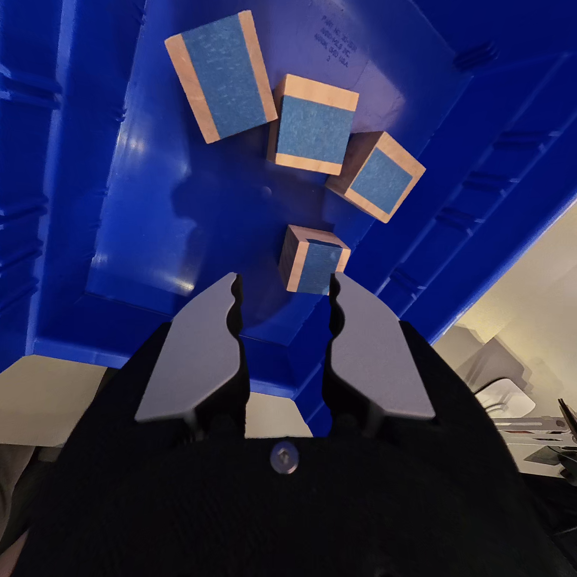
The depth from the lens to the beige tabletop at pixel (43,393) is 231 mm.
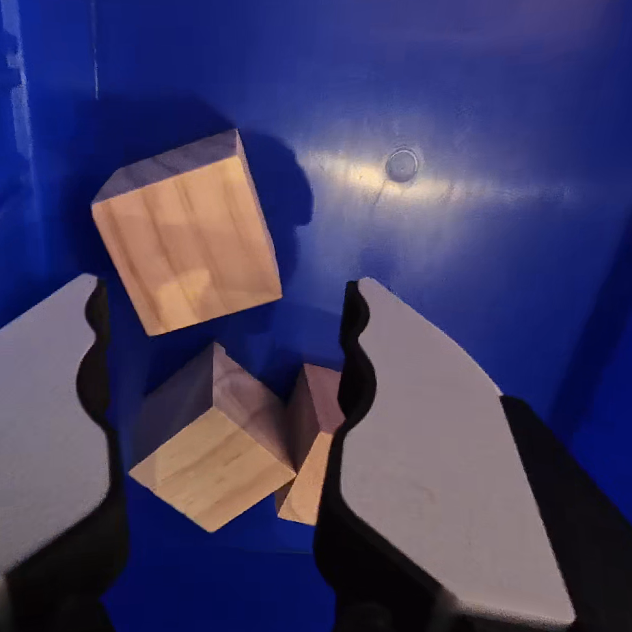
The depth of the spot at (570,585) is 69 mm.
